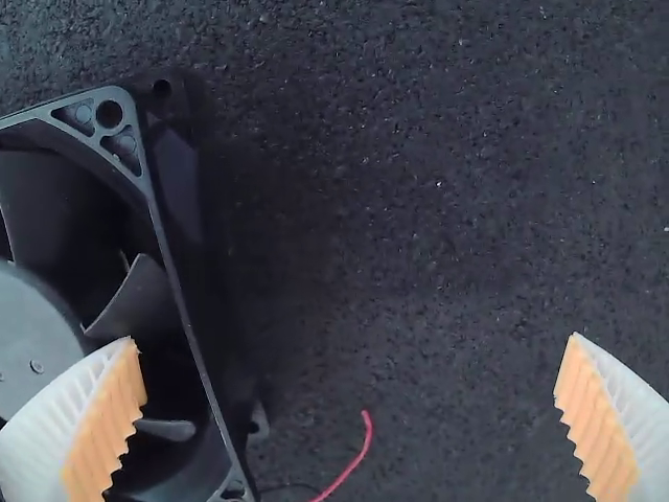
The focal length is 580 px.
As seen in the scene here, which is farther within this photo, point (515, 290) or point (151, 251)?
point (515, 290)

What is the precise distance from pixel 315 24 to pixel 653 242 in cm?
9.3

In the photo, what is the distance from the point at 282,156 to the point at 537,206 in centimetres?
5.5

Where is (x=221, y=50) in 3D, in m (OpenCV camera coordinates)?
(-0.024, -0.042, 0.106)

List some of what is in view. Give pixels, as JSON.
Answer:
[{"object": "thin red wire", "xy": [355, 462]}]

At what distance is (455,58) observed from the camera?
0.106 metres

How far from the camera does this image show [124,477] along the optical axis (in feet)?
0.396

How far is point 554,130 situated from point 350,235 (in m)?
0.050

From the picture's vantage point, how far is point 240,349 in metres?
0.130

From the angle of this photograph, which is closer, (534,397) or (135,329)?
(135,329)

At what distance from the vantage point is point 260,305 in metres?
0.127

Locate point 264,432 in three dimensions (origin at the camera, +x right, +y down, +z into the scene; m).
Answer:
(-0.019, 0.042, 0.138)

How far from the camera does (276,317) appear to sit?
12.9cm

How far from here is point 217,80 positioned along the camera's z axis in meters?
0.108

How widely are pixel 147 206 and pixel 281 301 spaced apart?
48 millimetres

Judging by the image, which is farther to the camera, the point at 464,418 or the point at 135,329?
the point at 464,418

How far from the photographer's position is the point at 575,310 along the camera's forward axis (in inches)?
5.07

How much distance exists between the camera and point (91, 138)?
0.262 feet
